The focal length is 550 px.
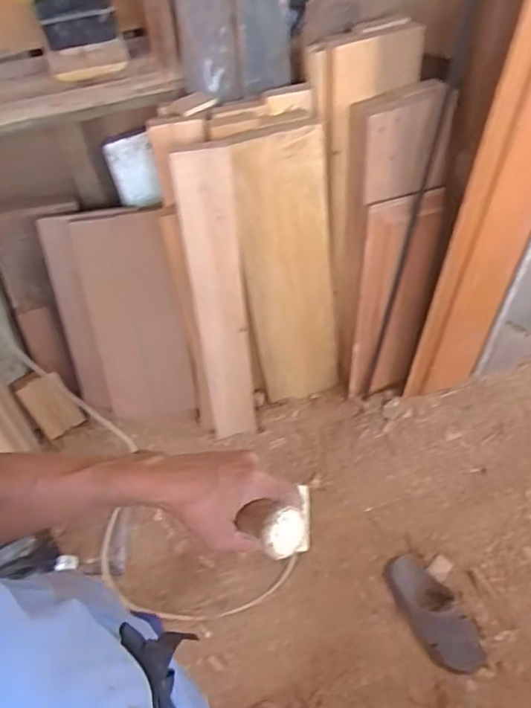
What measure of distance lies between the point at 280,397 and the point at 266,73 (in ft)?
2.69

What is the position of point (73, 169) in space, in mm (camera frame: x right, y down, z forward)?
(-410, -395, 1179)

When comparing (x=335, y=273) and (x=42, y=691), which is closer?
(x=42, y=691)

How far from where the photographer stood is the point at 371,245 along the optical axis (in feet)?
3.96

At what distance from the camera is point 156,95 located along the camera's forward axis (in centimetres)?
106.3

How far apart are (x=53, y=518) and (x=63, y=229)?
84.7cm

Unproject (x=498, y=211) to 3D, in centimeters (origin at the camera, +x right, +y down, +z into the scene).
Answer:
(48.0, -29.3, 113.4)

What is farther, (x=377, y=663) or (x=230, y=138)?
(x=377, y=663)

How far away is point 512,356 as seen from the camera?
1.54 metres

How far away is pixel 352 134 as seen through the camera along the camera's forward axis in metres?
1.09

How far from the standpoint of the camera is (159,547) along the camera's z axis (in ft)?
4.31

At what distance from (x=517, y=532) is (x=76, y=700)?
4.235ft

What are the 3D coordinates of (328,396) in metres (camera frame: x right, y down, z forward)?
(0.175, 0.117, 1.536)

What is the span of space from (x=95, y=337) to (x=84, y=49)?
63.4 centimetres

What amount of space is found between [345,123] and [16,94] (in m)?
0.61

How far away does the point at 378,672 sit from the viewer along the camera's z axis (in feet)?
4.04

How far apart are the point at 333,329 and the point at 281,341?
0.14m

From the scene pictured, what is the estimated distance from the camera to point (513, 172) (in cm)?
106.7

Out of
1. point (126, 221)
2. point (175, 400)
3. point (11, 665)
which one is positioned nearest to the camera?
point (11, 665)

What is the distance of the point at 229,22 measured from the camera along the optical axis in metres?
0.99

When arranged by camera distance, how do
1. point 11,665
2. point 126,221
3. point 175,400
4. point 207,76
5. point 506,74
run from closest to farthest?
point 11,665 < point 506,74 < point 207,76 < point 126,221 < point 175,400

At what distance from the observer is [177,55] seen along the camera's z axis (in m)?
1.00

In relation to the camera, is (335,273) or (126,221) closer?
(126,221)
